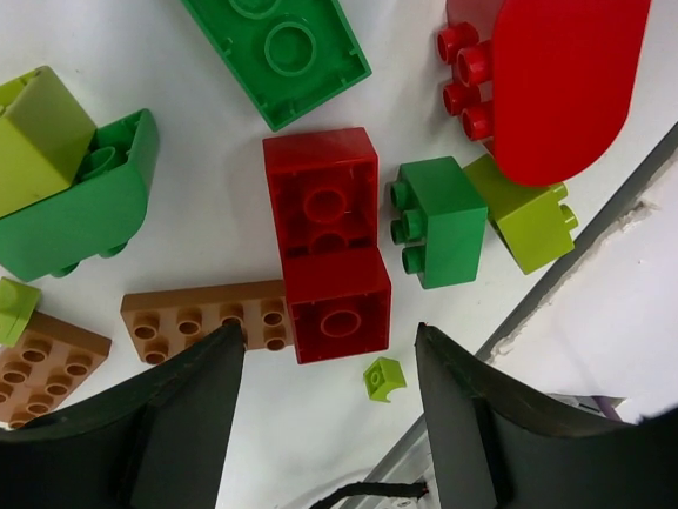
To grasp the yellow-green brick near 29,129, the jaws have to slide left.
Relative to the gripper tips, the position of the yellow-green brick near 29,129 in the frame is higher.
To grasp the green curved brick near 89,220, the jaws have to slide left.
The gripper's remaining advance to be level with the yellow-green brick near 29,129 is 1.0 cm.
